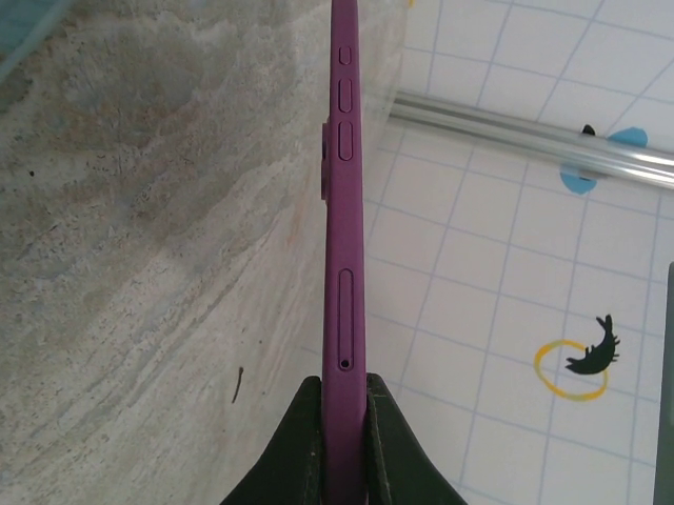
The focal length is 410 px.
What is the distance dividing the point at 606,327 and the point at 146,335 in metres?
0.52

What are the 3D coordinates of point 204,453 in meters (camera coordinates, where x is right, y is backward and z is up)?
(-0.077, -0.240, -0.117)

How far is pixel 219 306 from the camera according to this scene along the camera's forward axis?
0.20 metres

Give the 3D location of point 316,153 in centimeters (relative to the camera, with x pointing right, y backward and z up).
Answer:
(-1.3, -27.8, 6.8)

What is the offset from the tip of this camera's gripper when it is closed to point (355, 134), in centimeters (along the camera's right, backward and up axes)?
(0.3, -0.2, 6.1)

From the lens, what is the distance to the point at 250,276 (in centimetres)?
22.7

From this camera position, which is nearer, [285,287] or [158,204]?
[158,204]

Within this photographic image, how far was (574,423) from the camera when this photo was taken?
1.476 ft

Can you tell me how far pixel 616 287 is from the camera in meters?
0.50

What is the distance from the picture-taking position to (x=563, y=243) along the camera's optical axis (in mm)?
524

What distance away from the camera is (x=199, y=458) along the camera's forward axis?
235 millimetres

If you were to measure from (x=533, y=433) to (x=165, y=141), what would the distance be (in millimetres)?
479

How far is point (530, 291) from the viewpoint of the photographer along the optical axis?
0.51 meters

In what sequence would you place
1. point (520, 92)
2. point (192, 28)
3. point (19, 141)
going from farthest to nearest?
1. point (520, 92)
2. point (192, 28)
3. point (19, 141)

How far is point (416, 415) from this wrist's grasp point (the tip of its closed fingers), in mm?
405

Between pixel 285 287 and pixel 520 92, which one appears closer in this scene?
pixel 285 287

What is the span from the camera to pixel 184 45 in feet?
0.40

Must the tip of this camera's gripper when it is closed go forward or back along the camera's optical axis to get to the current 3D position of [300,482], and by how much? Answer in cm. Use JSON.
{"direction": "back", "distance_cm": 4.1}

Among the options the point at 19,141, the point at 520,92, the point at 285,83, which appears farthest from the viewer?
the point at 520,92

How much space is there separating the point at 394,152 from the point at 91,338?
0.52 meters

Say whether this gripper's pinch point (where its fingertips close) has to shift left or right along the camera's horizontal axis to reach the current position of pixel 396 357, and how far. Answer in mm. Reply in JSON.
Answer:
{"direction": "right", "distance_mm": 70}

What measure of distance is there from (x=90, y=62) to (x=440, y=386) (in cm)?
46.1

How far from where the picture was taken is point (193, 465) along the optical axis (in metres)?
0.23

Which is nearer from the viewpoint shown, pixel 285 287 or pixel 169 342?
pixel 169 342

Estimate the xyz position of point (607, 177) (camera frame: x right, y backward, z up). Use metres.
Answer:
(0.367, -0.552, 0.104)

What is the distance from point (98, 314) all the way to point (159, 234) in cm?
3.2

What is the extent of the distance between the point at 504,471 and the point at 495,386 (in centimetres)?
8.8
